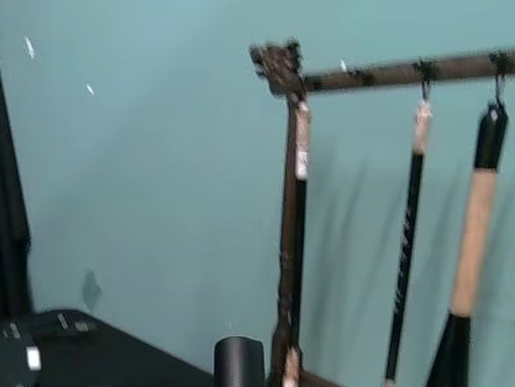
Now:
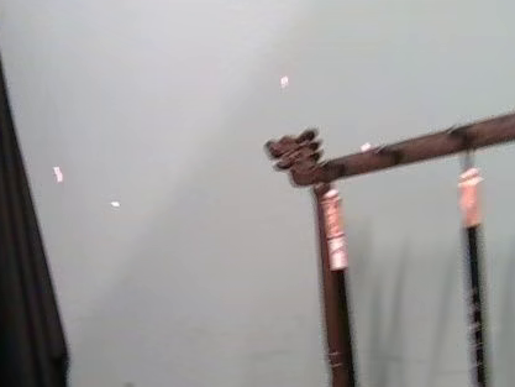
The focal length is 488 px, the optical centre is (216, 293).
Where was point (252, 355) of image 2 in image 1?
[211, 254]
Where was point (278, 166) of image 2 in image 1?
[258, 72]
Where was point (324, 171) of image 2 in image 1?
[300, 85]
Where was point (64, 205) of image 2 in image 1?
[35, 83]
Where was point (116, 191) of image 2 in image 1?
[92, 75]
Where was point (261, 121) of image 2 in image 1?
[247, 23]
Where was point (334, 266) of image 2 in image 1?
[297, 177]
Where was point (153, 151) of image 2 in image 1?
[135, 38]
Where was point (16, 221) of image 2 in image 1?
out of view
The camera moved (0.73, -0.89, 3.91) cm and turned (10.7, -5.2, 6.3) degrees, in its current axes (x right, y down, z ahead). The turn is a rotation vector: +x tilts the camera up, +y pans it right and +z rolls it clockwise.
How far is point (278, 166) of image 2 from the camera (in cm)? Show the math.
In image 1: (258, 72)
Lens distortion: small
Corrected for the turn = (258, 72) rotated by (-10.7, 5.2, -6.3) degrees = (281, 167)
Disparity in x = 281 - 278 = 3 px, too small to triangulate
Estimated depth: about 35.1 cm
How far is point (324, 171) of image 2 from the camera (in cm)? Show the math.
In image 1: (300, 85)
Lens distortion: small
Corrected for the turn = (300, 85) rotated by (-10.7, 5.2, -6.3) degrees = (322, 173)
Disparity in x = 322 - 324 = -2 px, too small to triangulate
Estimated depth: about 31.6 cm
